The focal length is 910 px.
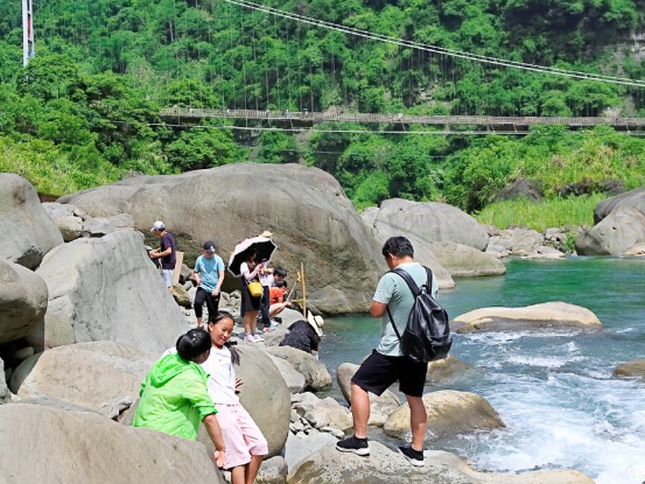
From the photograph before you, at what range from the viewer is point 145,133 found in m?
29.6

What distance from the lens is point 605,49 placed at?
2434 inches

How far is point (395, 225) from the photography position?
78.7 ft

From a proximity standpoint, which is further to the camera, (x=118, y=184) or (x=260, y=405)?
(x=118, y=184)

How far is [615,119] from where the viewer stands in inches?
1760

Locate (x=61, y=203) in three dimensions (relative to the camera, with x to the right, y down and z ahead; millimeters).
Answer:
(-4098, -605, 14142)

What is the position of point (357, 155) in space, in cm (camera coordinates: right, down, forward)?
(179, -444, 4719)

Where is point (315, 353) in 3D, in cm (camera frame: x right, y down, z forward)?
(-7, 112, 916)

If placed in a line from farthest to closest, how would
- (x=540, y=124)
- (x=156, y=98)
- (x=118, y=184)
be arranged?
(x=540, y=124) → (x=156, y=98) → (x=118, y=184)

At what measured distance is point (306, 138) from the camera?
51.8m

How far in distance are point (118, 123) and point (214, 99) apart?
35.3 feet

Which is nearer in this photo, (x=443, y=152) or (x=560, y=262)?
(x=560, y=262)

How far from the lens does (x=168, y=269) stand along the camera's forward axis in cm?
1014

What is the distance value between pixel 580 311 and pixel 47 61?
22890mm

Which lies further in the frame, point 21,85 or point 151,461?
point 21,85

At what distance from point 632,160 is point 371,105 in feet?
78.2

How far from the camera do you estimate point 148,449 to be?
361 cm

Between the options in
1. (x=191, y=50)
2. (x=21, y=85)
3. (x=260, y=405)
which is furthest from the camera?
(x=191, y=50)

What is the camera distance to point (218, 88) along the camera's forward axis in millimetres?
56191

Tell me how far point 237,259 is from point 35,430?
5.99m

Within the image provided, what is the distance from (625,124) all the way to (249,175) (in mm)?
34116

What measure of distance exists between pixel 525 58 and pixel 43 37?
32.2m

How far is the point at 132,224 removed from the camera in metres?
13.5
